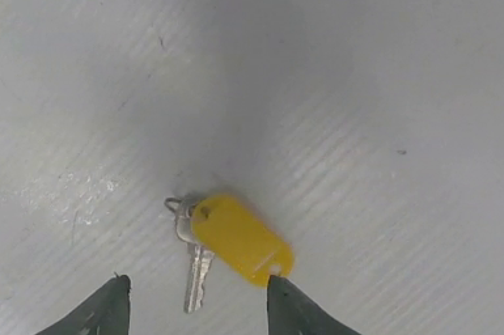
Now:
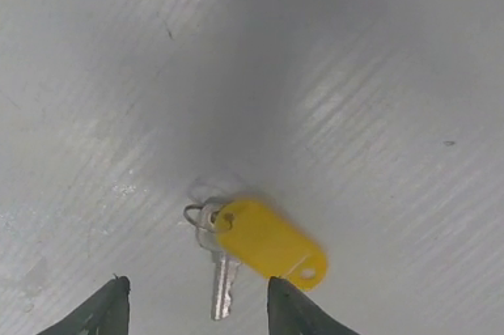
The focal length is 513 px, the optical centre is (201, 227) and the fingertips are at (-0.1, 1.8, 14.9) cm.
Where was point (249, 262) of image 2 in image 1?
[222, 256]
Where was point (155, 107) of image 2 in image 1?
[144, 106]
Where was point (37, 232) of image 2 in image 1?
[25, 219]
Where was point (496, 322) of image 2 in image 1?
[446, 323]
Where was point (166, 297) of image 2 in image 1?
[143, 288]
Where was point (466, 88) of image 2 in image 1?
[415, 105]
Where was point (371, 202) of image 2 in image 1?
[333, 203]
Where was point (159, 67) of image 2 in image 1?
[149, 70]
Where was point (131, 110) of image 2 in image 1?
[122, 107]
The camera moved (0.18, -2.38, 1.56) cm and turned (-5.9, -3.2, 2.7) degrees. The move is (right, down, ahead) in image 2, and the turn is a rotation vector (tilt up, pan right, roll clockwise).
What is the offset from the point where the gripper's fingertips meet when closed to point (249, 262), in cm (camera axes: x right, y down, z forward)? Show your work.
In image 1: (222, 256)
Lens distortion: small
With the camera's turn undone = (222, 256) rotated by (5.9, 3.2, -2.7) degrees = (251, 201)
Disparity in y = 201 − 262 = -61 px
Pixels from centre = 201 − 227 = -26 px
Depth = (focal length × move down − pixels from centre × move ahead) / disparity = (513 × (-2.38) − (-26) × 1.56) / (-61) = (-1220.94 − (-40.56)) / (-61) = -1180.38 / (-61) = 19.4 cm
Right of the camera = (x − centre x) × depth / focal length = (249 − 201) × 19.4 / 513 = 1.8 cm
Down from the camera = (y − centre y) × depth / focal length = (262 − 227) × 19.4 / 513 = 1.3 cm
Offset = (right, down, depth) − fingertips = (1.8, 1.3, 19.4) − (-0.1, 1.8, 14.9) = (1.9, -0.5, 4.5) cm
Between the fingers? no
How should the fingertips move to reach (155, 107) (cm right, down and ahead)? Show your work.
In image 1: (144, 106)
Lens distortion: small
With the camera's turn undone = (144, 106) rotated by (5.9, 3.2, -2.7) degrees = (165, 52)
Disparity in y = 52 − 107 = -55 px
Pixels from centre = 52 − 227 = -175 px
Depth = (focal length × move down − pixels from centre × move ahead) / disparity = (513 × (-2.38) − (-175) × 1.56) / (-55) = (-1220.94 − (-273)) / (-55) = -947.94 / (-55) = 17.2 cm
Right of the camera = (x − centre x) × depth / focal length = (155 − 201) × 17.2 / 513 = -1.5 cm
Down from the camera = (y − centre y) × depth / focal length = (107 − 227) × 17.2 / 513 = -4.0 cm
Offset = (right, down, depth) − fingertips = (-1.5, -4.0, 17.2) − (-0.1, 1.8, 14.9) = (-1.4, -5.8, 2.3) cm
Between the fingers? no
